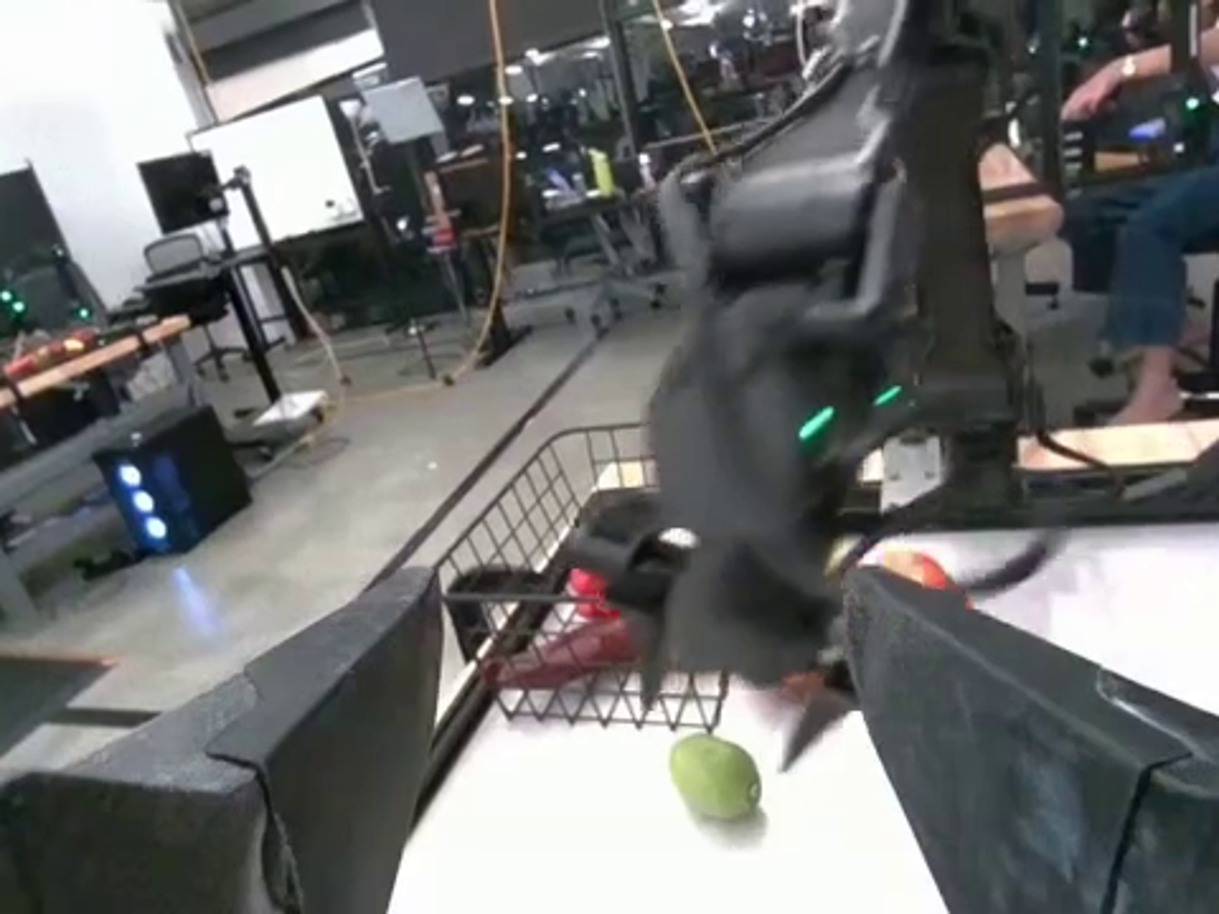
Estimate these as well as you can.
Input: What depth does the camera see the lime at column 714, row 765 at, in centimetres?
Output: Approximately 47.1cm.
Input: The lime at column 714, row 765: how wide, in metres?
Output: About 0.048m across.
